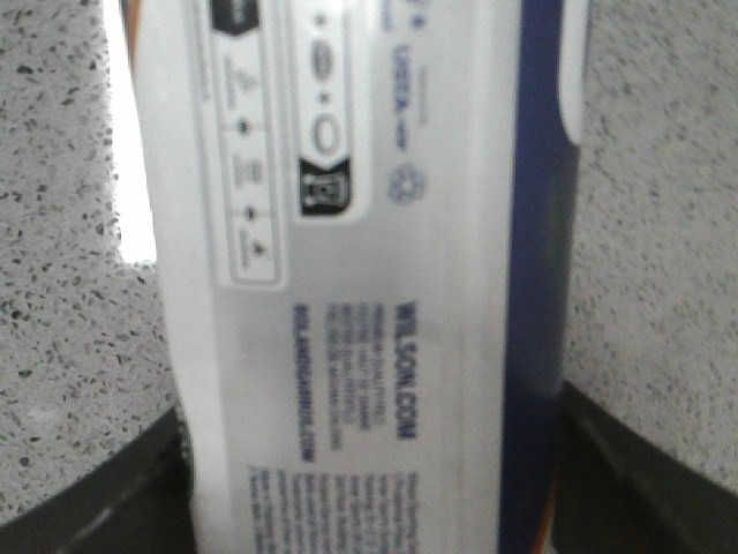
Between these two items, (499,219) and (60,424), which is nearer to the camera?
(499,219)

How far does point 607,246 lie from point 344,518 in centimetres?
13.3

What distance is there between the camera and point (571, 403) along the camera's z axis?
9.9cm

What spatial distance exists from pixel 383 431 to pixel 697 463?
6.79 inches

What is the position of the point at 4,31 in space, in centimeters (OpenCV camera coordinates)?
(-9.1, -5.8, 14.0)

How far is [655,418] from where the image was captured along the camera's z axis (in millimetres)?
194

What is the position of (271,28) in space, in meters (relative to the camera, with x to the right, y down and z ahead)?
(-0.012, -0.028, 0.066)

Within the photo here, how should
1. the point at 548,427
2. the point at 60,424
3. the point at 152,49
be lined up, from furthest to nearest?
the point at 60,424, the point at 548,427, the point at 152,49

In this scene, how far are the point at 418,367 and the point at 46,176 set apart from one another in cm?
12.1

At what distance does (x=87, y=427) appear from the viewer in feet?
0.525

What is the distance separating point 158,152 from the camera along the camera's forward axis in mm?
72

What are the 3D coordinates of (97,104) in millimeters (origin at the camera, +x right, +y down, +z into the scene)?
(-71, -41, 147)

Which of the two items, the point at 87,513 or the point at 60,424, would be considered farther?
the point at 60,424

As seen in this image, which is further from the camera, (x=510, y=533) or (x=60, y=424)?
(x=60, y=424)

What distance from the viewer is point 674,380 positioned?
0.193 metres

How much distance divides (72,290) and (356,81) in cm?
12.0

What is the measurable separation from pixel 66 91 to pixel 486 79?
0.121 meters

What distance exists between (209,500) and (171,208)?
0.125 ft

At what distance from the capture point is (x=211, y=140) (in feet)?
0.229

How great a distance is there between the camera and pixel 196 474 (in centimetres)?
7.7

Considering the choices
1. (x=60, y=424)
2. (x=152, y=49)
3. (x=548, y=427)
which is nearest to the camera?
(x=152, y=49)

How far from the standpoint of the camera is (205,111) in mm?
69

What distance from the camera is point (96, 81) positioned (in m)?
0.146
